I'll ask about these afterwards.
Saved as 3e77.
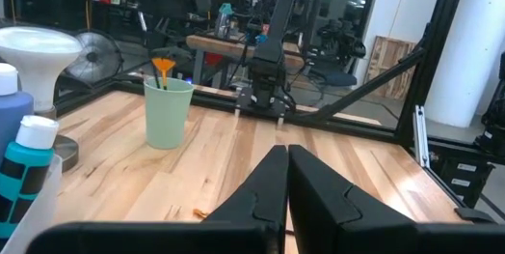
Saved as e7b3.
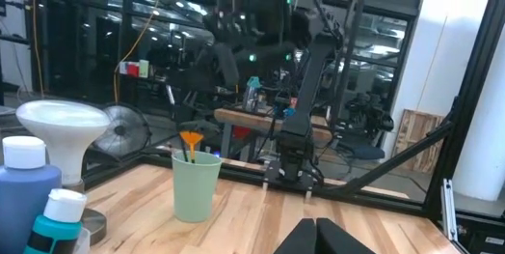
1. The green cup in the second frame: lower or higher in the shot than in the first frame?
Lower
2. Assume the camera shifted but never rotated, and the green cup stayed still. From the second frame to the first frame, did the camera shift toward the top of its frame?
No
